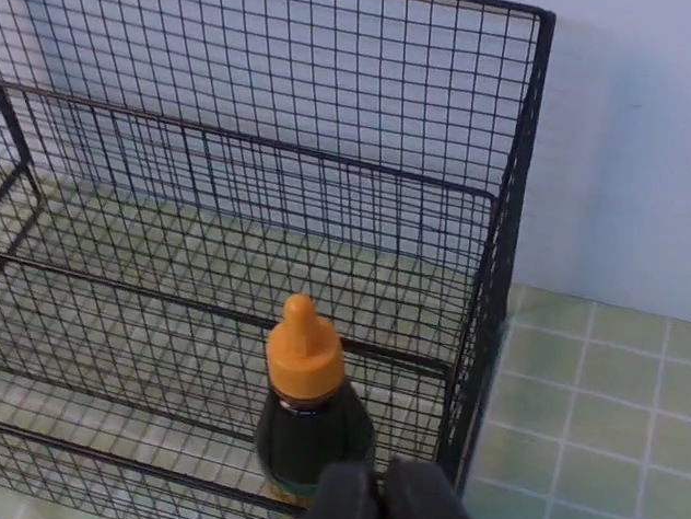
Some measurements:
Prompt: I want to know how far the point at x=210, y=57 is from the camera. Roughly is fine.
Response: approx. 62 centimeters

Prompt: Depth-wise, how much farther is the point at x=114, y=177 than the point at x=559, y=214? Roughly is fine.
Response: approx. 11 centimeters

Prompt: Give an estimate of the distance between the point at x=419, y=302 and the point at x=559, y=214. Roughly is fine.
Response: approx. 11 centimeters

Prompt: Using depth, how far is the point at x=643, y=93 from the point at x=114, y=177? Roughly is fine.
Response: approx. 39 centimeters

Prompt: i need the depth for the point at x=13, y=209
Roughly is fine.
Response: approx. 74 centimeters

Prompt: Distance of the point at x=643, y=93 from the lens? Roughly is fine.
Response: approx. 54 centimeters

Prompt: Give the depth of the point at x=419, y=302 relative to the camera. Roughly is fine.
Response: approx. 67 centimeters

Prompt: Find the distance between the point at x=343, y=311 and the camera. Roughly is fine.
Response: approx. 67 centimeters

